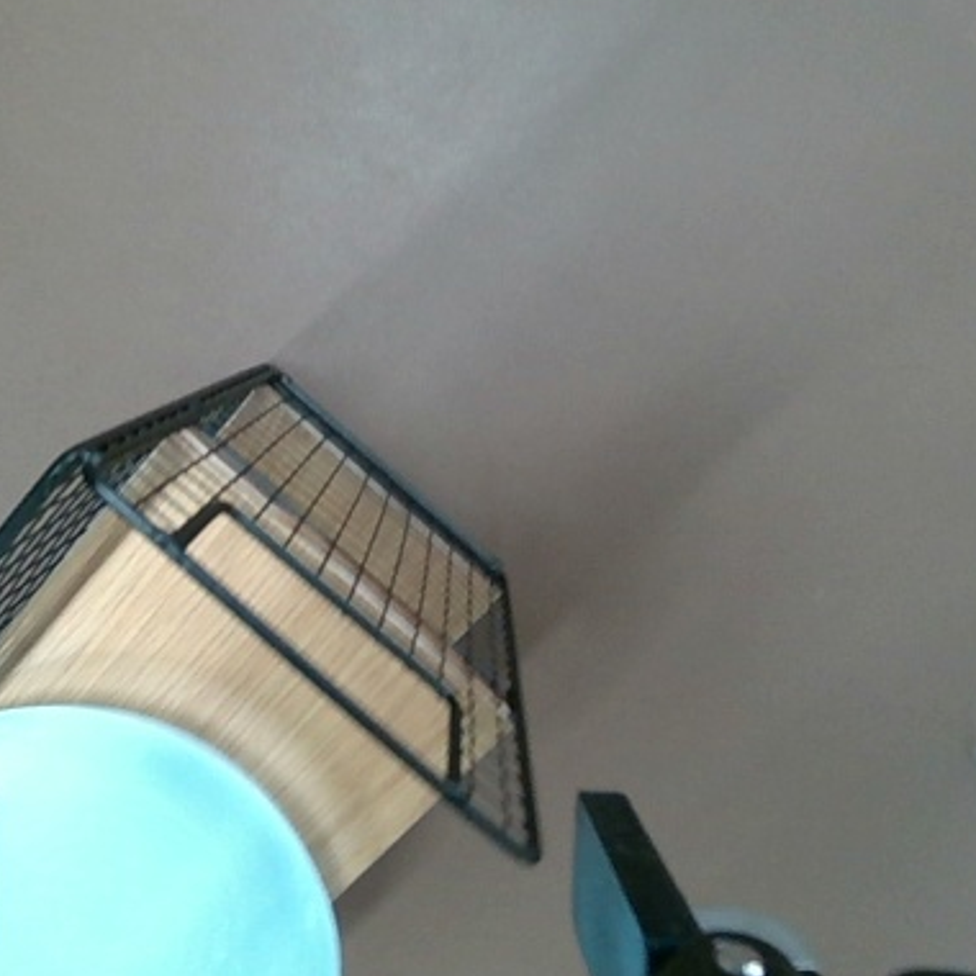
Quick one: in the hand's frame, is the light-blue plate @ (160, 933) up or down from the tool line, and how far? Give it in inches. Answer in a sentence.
The up/down offset of the light-blue plate @ (160, 933) from the tool axis, in the gripper frame, is 5in down.
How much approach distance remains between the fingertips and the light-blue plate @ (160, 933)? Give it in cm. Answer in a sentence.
Measured along the approach axis, the fingertips are short of the light-blue plate @ (160, 933) by 18cm.
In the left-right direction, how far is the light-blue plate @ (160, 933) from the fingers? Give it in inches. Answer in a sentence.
The horizontal offset in the image from the tool tip to the light-blue plate @ (160, 933) is 2in left.
